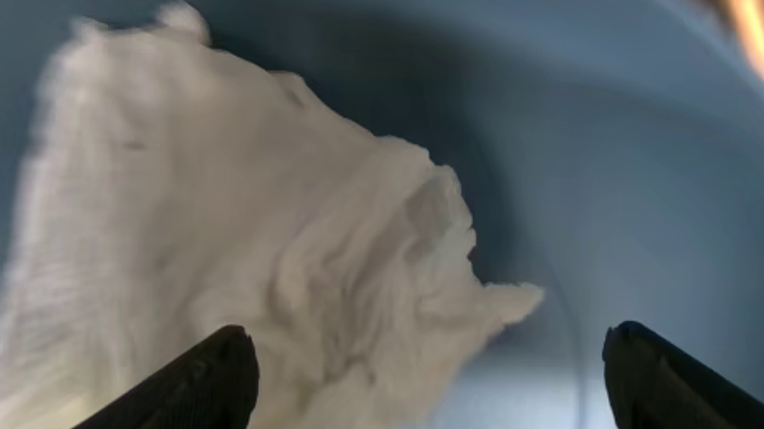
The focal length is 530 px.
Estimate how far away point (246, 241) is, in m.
0.108
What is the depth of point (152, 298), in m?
0.104
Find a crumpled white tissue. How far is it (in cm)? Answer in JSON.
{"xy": [228, 280], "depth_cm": 10.7}
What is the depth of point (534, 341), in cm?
12.7
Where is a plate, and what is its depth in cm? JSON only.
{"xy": [635, 164], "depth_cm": 10.7}
